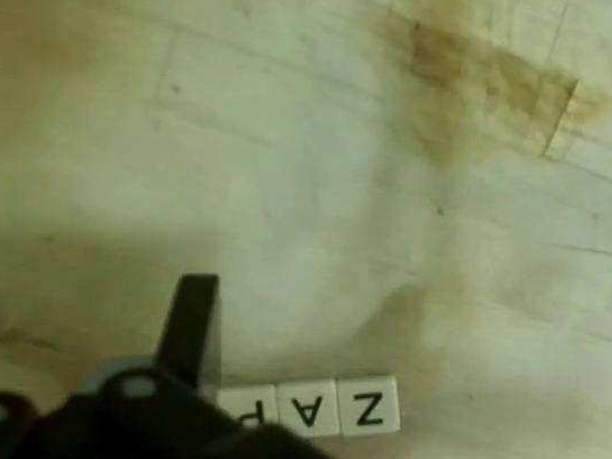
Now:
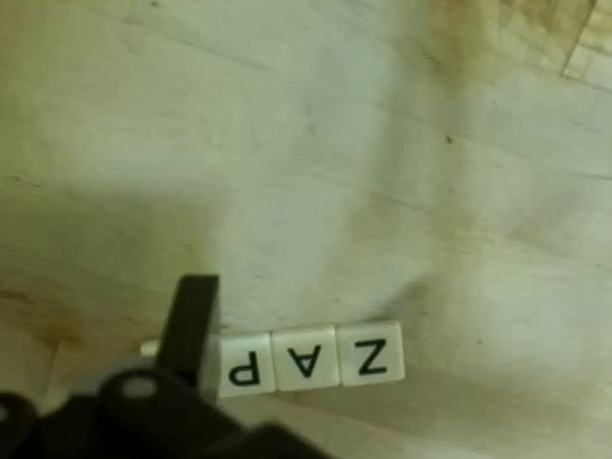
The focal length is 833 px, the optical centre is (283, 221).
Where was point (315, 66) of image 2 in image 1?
[318, 145]
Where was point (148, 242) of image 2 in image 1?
[165, 298]
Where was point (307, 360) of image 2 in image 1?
[309, 410]
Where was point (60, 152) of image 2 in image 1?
[89, 217]
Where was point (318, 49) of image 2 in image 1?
[321, 130]
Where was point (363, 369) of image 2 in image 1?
[361, 420]
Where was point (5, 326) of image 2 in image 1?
[34, 372]
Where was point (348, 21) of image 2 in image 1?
[348, 105]
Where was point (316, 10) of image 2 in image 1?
[319, 96]
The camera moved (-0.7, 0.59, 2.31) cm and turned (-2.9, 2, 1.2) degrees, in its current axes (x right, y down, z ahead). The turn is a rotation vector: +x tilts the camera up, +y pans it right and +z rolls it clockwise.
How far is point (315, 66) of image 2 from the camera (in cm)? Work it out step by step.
In image 1: (318, 145)
Lens distortion: small
With the camera's turn undone = (318, 145) rotated by (2.9, -2, -1.2) degrees = (287, 102)
Shift in y = 102 - 66 = 36 px
Pixels from centre = 102 - 221 = -119 px
Depth = (focal length · move down - pixels from centre · move ahead) / shift = (833 · 0.59 - (-119) · 2.31) / 36 = (491.47 - (-274.89)) / 36 = 766.36 / 36 = 21.3 cm
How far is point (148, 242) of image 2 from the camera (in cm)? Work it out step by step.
In image 1: (165, 298)
Lens distortion: small
With the camera's turn undone = (165, 298) rotated by (2.9, -2, -1.2) degrees = (137, 259)
Shift in y = 259 - 242 = 17 px
Pixels from centre = 259 - 221 = 38 px
Depth = (focal length · move down - pixels from centre · move ahead) / shift = (833 · 0.59 - 38 · 2.31) / 17 = (491.47 - 87.78) / 17 = 403.69 / 17 = 23.7 cm
